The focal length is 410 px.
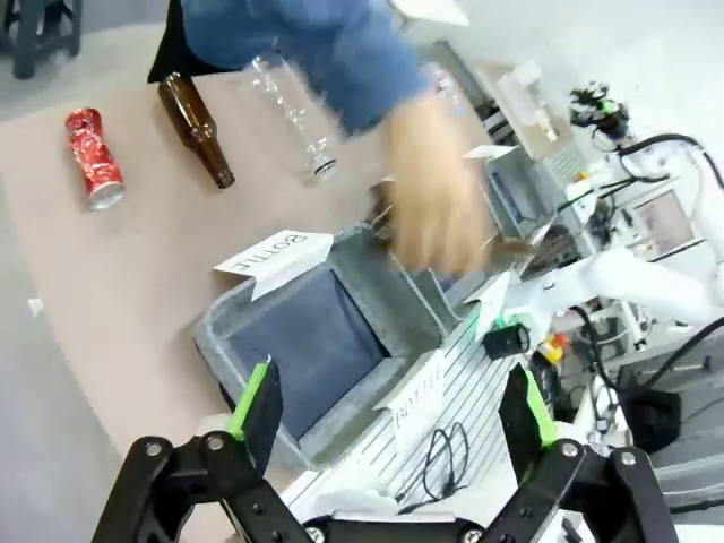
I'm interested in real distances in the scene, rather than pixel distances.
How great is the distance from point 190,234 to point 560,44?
10.653ft

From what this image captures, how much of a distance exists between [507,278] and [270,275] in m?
0.51

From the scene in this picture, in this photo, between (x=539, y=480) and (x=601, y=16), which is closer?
(x=539, y=480)

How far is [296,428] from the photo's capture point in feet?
1.66

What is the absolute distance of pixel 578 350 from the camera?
292.8cm

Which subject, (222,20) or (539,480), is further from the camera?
(222,20)

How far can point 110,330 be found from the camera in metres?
0.41

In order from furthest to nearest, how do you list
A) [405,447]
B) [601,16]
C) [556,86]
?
[556,86] → [601,16] → [405,447]

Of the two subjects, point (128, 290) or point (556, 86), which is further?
point (556, 86)

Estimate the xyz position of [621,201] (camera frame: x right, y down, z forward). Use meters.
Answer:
(1.861, -0.542, 2.504)

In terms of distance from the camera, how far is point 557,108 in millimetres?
2886

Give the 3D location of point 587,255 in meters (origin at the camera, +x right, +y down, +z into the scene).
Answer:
(1.243, -0.124, 2.029)

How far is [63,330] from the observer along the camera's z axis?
14.71 inches

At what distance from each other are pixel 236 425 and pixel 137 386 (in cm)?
38.7

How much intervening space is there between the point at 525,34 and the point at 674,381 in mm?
2948

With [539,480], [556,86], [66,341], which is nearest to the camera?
[539,480]

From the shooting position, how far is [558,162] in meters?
2.11

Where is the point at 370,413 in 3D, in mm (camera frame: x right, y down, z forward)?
(11, 171, 499)

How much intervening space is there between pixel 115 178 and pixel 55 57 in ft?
4.96

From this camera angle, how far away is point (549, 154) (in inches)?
80.06

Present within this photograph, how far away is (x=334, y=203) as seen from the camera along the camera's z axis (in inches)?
26.98

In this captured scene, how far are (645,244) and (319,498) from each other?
9.645 ft

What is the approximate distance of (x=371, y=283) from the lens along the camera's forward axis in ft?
2.10
